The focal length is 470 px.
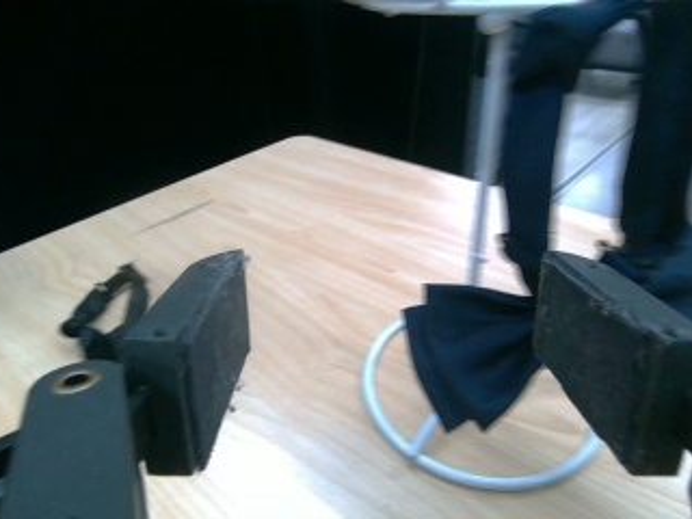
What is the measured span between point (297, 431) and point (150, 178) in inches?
41.38

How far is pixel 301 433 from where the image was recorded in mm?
254

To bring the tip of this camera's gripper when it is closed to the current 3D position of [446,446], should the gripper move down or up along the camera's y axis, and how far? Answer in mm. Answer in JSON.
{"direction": "down", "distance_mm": 88}

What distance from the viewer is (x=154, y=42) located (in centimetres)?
105.6

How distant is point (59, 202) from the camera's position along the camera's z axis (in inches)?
39.93

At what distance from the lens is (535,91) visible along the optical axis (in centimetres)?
12.3

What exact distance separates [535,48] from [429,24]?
1.265m

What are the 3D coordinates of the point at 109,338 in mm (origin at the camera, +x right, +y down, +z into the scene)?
(-155, 52, 310)

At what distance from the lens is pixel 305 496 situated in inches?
8.86

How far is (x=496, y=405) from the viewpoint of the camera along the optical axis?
0.489 feet

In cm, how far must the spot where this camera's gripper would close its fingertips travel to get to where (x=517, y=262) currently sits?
5.2

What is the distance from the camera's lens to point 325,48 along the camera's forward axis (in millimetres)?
1369

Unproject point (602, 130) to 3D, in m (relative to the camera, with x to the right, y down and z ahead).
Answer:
(1.326, -0.666, 2.392)

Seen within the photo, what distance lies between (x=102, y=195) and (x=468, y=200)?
0.922 metres

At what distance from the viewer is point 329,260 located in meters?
0.389

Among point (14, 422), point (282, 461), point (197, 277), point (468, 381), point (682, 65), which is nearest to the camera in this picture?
point (197, 277)

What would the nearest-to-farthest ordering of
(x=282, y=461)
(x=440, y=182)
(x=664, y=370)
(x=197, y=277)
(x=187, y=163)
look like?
(x=664, y=370) → (x=197, y=277) → (x=282, y=461) → (x=440, y=182) → (x=187, y=163)

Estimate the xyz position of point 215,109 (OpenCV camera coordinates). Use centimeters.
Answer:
(-34.3, -39.5, 123.6)

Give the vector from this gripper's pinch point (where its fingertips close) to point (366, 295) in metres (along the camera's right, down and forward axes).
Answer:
(0.004, 0.018, 0.236)

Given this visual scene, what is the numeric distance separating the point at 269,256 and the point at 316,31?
44.84 inches

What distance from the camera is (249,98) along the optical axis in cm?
130.9

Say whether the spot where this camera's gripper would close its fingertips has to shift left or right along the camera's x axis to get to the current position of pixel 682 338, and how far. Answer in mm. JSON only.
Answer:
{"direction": "right", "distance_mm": 39}

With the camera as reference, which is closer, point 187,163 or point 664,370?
point 664,370

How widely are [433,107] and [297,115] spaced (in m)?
0.418

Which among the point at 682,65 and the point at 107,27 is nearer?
the point at 682,65

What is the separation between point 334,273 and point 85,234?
25.6cm
